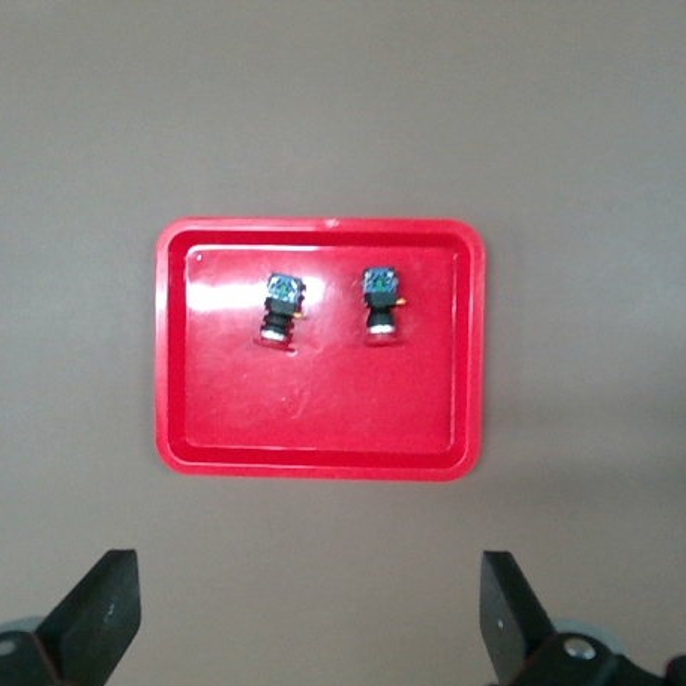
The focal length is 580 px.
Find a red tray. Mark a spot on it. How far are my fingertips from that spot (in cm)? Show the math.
Where the fingertips would meet: at (310, 586), depth ≈ 16.4 cm
Red tray: at (330, 406), depth ≈ 62.3 cm
Forward = object depth − fingertip depth = 62.3 − 16.4 = 45.9 cm
Right of the fingertips ≈ -0.7 cm
Down from the fingertips ≈ -2.0 cm
Straight-line distance = √(forward² + right² + down²) = √(45.9² + (-0.7)² + (-2.0)²) = 45.9 cm
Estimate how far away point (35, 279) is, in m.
0.627
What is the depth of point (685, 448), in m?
0.614
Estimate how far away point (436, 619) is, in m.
0.631
